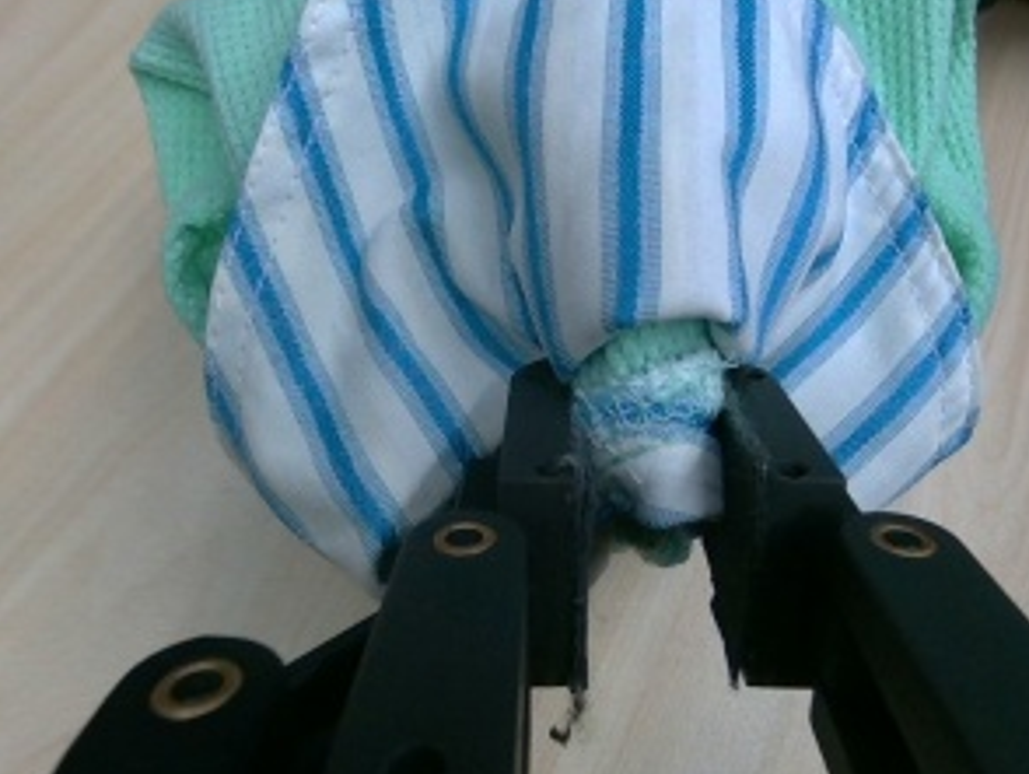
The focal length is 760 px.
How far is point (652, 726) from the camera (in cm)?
16.8
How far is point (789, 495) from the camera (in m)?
0.08
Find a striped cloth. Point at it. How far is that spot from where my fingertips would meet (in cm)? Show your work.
Where the fingertips would meet: pixel (635, 422), depth ≈ 11.4 cm
Striped cloth: pixel (579, 155), depth ≈ 8.6 cm
Ahead = object depth - fingertip depth = 8.6 - 11.4 = -2.8 cm
Right of the fingertips ≈ -0.9 cm
Down from the fingertips ≈ -3.2 cm
Straight-line distance = √(ahead² + right² + down²) = √((-2.8)² + (-0.9)² + (-3.2)²) = 4.3 cm
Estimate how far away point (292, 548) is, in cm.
17.0
